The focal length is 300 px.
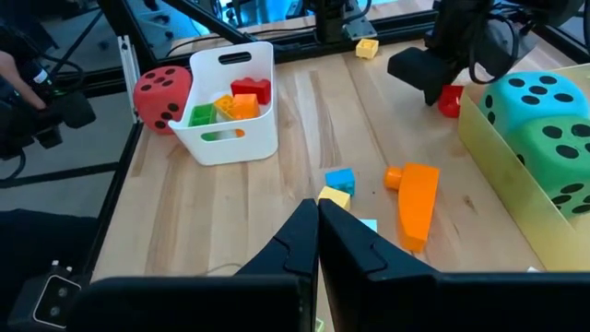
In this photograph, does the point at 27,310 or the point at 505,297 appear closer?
the point at 505,297

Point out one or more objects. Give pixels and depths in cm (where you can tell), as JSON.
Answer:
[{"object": "orange block", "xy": [417, 197], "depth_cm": 32.0}, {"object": "yellow block", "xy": [334, 195]}]

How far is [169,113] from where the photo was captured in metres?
0.46

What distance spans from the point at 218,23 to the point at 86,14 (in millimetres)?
3492

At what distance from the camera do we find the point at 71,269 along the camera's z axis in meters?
0.33

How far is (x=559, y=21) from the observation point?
0.29 metres

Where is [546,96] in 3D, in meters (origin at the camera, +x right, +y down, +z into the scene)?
(0.276, -0.073, 0.322)

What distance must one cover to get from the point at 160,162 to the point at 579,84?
0.59 meters

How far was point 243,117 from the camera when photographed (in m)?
0.45

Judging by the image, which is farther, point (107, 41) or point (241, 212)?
point (107, 41)

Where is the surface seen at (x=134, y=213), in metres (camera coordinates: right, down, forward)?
(-0.210, 0.066, 0.396)

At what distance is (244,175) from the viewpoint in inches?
16.33

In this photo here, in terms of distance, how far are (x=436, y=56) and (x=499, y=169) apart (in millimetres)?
154

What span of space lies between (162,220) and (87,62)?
2.82 metres

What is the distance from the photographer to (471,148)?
38.2 cm

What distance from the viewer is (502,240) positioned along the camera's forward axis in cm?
31.0

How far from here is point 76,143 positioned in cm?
187.9

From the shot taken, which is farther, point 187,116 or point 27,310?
point 187,116
